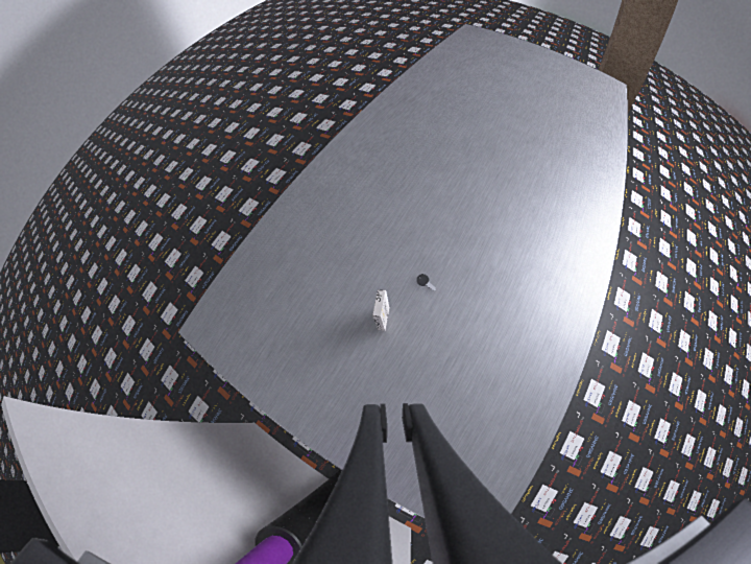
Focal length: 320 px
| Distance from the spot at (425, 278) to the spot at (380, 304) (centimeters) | 13.2 centimetres |
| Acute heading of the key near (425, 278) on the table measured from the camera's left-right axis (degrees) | 27° |
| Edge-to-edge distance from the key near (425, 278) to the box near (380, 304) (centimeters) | 6.8 centimetres |
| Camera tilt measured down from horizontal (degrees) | 66° |
